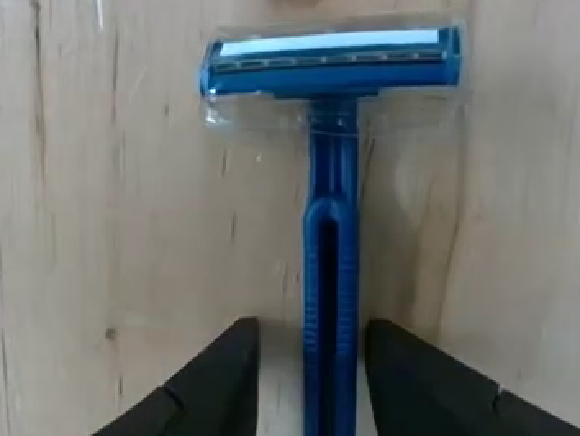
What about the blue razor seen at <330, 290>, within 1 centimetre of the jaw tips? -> nope
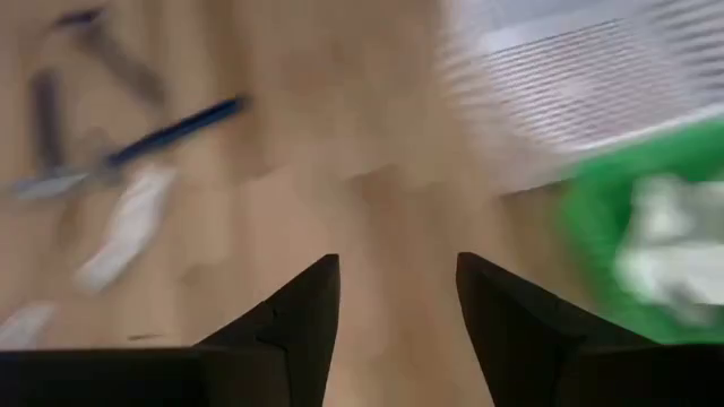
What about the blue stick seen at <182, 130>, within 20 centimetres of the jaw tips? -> nope
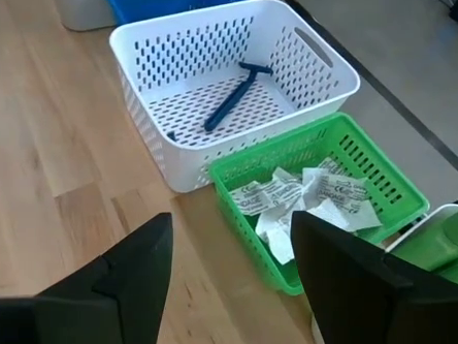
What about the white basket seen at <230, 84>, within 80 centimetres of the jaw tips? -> yep
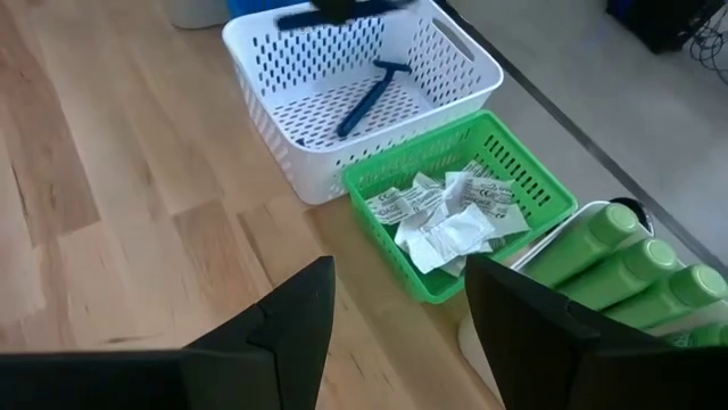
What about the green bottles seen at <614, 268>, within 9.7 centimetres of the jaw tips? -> nope
